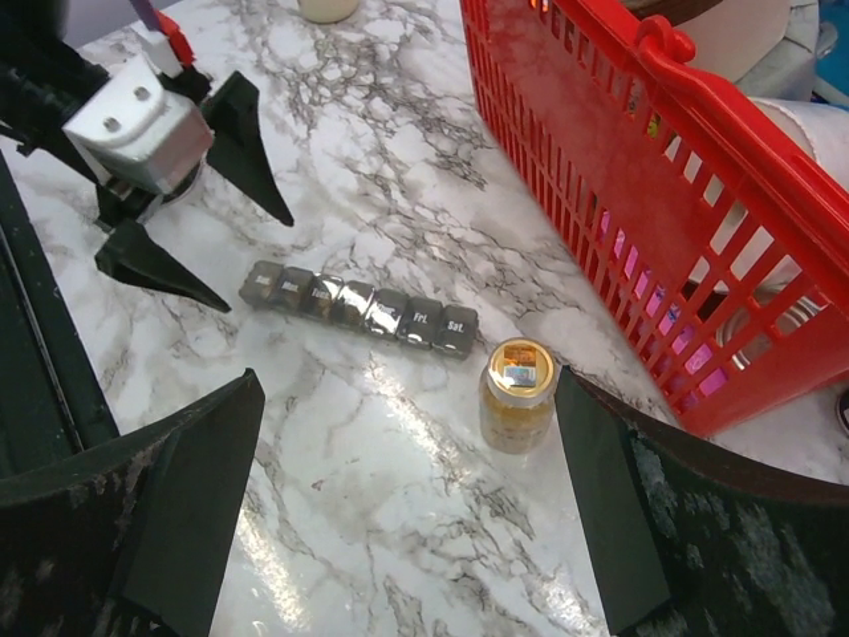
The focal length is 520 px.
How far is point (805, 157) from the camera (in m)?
0.170
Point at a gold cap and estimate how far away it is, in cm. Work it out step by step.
Pixel: (520, 372)
Opposite edges: (521, 339), (521, 406)
Apparent size = 406 - 339 = 67 px
Real size ≈ 4.0 cm
Distance = focal length · real size / apparent size = 520 · 4.0 / 67 = 31.0 cm
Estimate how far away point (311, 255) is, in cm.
47.7
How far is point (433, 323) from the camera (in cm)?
40.5
